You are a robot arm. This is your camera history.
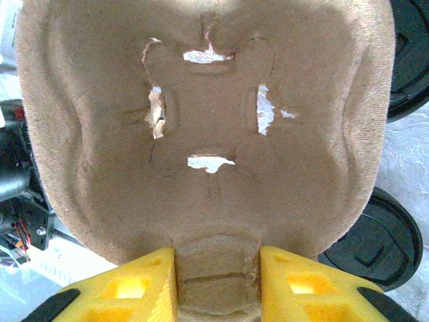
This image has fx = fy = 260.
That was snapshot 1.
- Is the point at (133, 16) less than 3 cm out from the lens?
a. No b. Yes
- a.
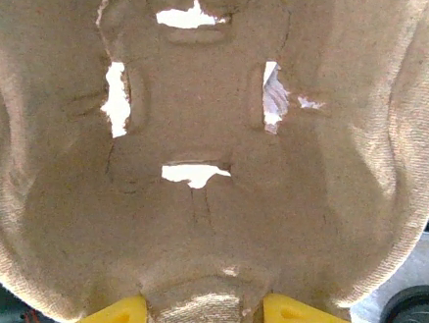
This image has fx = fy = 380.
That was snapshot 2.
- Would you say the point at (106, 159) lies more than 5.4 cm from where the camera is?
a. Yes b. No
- a.
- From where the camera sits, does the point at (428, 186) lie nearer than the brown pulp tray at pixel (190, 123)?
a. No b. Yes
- b.
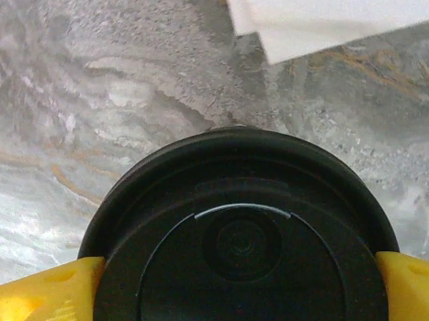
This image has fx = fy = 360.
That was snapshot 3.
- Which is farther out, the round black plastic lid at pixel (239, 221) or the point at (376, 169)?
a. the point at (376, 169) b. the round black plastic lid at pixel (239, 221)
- a.
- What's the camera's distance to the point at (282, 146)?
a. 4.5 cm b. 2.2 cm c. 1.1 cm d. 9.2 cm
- d.
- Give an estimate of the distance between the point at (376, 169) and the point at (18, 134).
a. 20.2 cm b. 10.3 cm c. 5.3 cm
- a.
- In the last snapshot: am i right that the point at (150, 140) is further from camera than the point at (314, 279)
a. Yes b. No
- a.
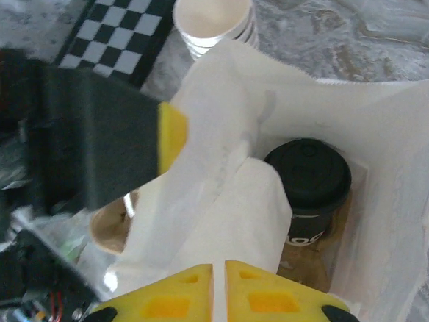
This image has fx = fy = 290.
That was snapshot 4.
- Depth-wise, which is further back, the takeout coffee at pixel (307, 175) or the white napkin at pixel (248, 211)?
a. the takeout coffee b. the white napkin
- a.
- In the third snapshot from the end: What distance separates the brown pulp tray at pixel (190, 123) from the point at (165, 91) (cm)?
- 1.1 cm
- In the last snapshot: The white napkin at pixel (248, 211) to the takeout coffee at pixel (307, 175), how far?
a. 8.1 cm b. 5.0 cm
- a.
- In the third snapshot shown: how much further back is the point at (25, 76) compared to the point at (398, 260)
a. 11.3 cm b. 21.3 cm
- a.
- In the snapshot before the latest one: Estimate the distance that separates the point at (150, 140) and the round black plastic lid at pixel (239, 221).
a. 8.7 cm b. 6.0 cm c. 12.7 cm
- c.
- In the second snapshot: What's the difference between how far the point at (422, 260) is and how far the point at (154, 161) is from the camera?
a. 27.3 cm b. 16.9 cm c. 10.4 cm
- a.
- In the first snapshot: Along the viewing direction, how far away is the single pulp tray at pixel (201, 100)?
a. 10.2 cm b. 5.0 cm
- a.
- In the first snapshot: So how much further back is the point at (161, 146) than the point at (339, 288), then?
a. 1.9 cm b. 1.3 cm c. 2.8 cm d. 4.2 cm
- d.
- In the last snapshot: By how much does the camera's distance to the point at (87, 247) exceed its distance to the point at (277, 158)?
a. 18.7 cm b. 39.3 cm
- a.
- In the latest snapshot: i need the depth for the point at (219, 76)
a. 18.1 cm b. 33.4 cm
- a.
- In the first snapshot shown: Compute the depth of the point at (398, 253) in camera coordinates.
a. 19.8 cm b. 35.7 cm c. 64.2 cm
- a.
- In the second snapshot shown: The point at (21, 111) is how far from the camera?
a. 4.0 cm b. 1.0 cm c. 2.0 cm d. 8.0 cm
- d.
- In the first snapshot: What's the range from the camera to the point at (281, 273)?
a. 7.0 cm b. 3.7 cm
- a.
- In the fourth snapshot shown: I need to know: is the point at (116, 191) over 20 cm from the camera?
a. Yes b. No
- b.
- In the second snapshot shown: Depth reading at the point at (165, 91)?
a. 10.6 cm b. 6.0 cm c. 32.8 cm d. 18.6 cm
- a.
